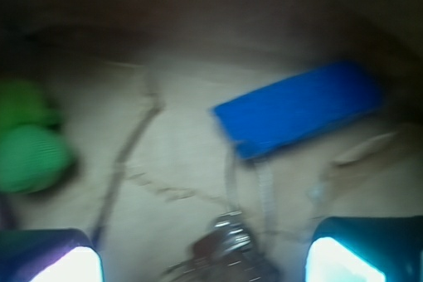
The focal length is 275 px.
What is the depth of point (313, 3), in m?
0.116
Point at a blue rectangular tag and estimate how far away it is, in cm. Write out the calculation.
Location: (298, 109)
Edges: (227, 134), (372, 78)
Size in the image = sqrt((372 - 227)^2 + (134 - 78)^2) = 155 px
Actual size: about 7.0 cm
Depth = focal length * actual size / size in the image = 275 * 7.0 / 155 = 12.4 cm
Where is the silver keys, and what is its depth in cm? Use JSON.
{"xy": [219, 266], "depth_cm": 12.8}
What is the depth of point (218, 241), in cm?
12.9
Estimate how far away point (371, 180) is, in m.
0.125
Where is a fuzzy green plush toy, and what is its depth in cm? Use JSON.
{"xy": [15, 142], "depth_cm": 12.4}
